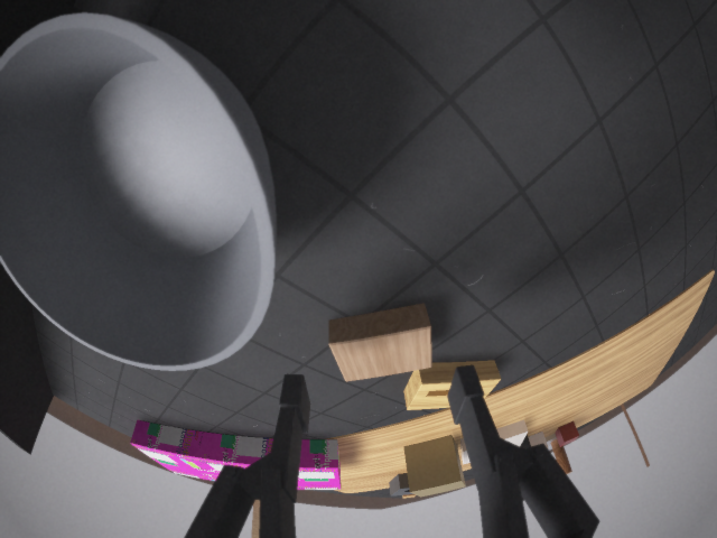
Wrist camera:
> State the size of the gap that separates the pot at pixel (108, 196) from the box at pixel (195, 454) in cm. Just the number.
22
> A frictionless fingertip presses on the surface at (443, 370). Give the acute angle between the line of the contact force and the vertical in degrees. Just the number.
90
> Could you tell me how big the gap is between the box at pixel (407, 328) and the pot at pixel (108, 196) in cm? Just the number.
6
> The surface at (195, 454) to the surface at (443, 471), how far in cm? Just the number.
27
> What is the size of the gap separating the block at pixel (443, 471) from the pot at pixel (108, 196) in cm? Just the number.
29
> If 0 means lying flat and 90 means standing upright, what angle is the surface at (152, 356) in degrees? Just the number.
85
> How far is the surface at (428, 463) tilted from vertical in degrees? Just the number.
0
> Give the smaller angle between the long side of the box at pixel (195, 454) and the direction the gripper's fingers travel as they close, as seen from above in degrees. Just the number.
3
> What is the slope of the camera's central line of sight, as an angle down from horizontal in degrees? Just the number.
51
